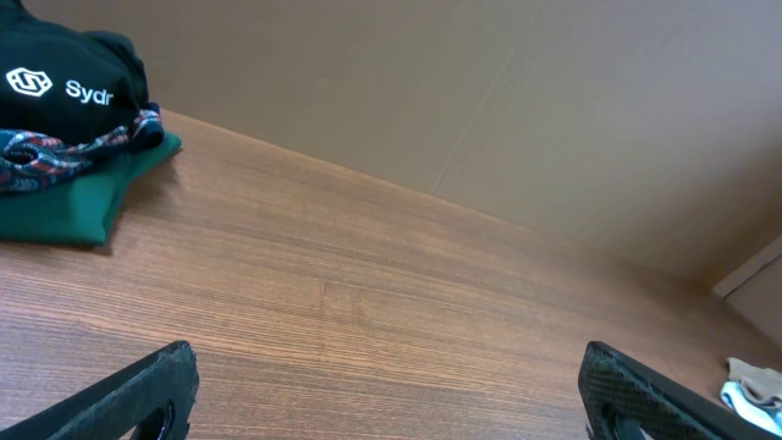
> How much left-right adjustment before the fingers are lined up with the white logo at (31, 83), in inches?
left by 9.9 in
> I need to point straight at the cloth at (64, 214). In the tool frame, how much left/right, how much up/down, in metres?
left by 0.239 m and down by 0.049 m
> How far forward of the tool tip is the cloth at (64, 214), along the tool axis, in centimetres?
18.8 cm
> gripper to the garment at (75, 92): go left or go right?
left
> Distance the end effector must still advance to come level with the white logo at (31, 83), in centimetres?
21.6 cm
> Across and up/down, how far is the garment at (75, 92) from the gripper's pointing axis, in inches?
left by 9.3 in and up by 1.2 in
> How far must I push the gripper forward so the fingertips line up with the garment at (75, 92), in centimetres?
23.2 cm
